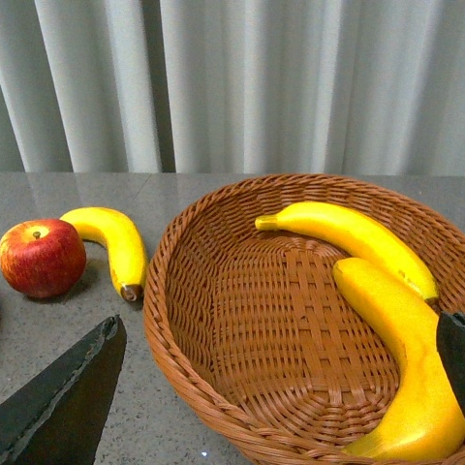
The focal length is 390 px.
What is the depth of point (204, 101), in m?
0.619
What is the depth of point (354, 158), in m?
0.663
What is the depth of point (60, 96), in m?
0.584
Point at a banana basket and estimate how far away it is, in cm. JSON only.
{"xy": [255, 338], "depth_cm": 29.6}
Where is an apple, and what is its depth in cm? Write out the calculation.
Position in the image: (42, 254)
Edges: (42, 219), (42, 297)
Size in pixels = 297 - 219 = 78 px
Real size ≈ 7.2 cm
Depth = focal length · real size / size in pixels = 390 · 7.2 / 78 = 36.0 cm
